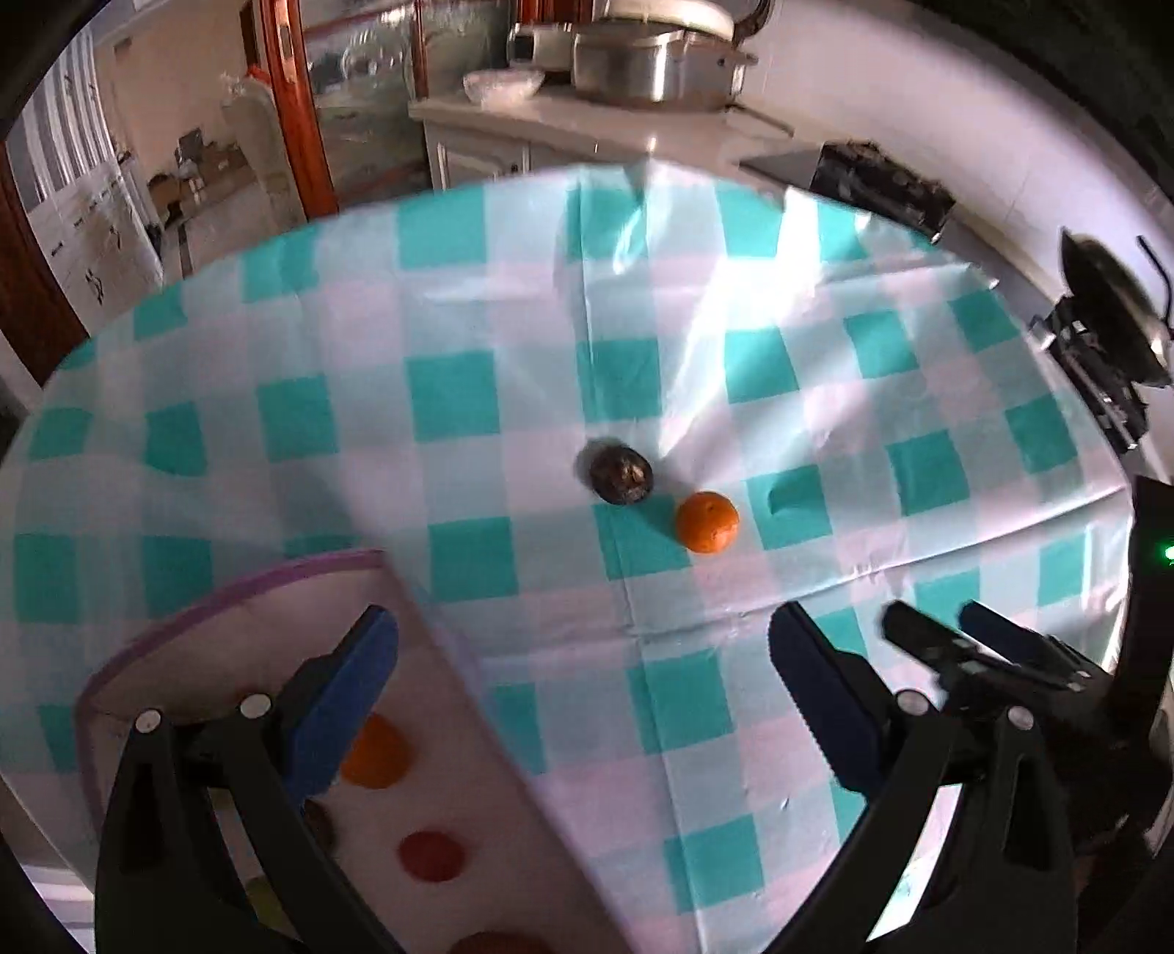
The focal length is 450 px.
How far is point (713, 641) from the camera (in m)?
0.265
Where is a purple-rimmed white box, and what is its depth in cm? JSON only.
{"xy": [219, 595], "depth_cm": 14.9}
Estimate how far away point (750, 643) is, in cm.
26.4
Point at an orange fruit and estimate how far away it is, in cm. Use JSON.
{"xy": [374, 752], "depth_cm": 18.8}
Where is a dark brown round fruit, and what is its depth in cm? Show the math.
Position in the image: (621, 475)
Endpoints: (597, 452), (643, 498)
Apparent size = sqrt((643 - 597)**2 + (498 - 452)**2) = 65 px
Real size ~ 4.3 cm
Depth = focal length * real size / apparent size = 450 * 4.3 / 65 = 29.8 cm
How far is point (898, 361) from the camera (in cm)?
28.9
